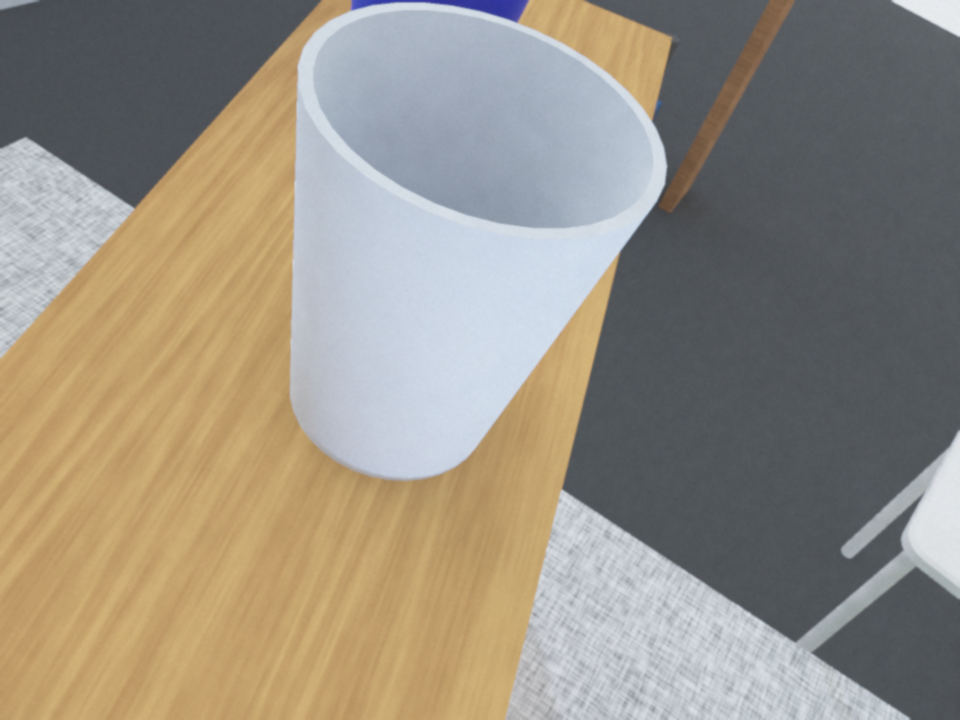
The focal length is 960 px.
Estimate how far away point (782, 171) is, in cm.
304.1
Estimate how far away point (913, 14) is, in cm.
428.7
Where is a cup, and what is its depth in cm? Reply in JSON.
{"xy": [423, 274], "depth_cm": 19.2}
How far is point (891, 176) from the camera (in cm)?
322.6
